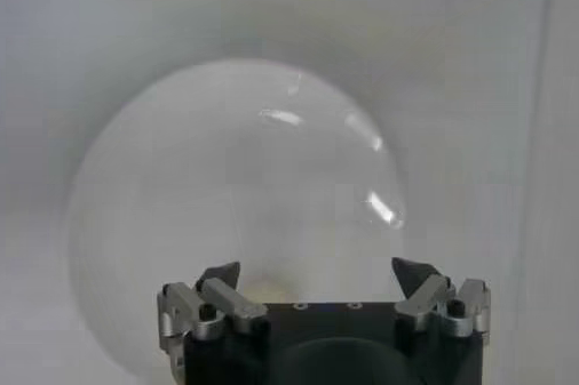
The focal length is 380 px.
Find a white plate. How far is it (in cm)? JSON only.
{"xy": [163, 183], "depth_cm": 33.3}
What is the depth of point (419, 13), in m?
0.420
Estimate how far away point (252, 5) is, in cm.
35.7
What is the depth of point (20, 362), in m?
0.306
